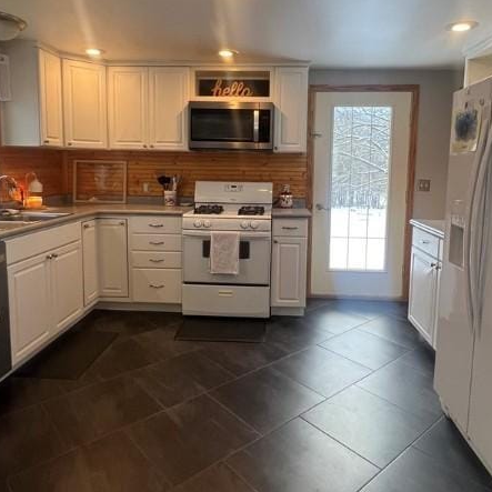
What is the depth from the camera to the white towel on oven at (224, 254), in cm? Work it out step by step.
Opposite edges: (224, 232), (224, 275)
True size parallel to the image plane ≈ 35.6 cm
Size in pixels = 275 − 232 = 43 px
Focal length ≈ 370 px
Distance = focal length × true size ÷ size in pixels = 370 × 35.6 ÷ 43 = 306.3 cm
